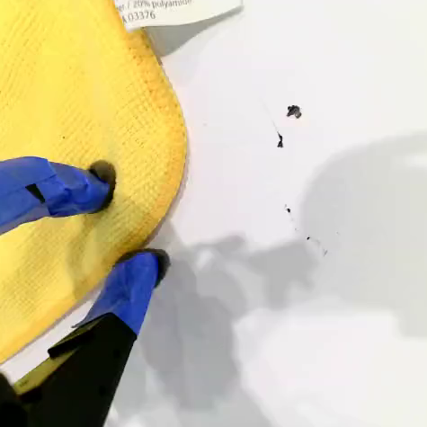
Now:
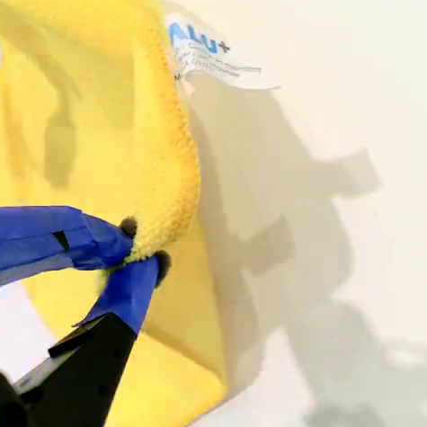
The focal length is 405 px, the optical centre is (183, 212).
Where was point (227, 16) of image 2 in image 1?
out of view
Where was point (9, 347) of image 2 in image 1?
out of view
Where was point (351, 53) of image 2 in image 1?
out of view
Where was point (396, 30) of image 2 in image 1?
out of view
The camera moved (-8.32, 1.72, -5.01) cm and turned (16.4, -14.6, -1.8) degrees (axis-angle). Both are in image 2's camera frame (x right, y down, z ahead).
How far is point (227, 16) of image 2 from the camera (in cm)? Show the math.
In image 1: out of view, so can't triangulate
Estimated depth ≈ 22.7 cm
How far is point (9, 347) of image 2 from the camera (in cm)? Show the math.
In image 1: out of view, so can't triangulate
Estimated depth ≈ 39.8 cm
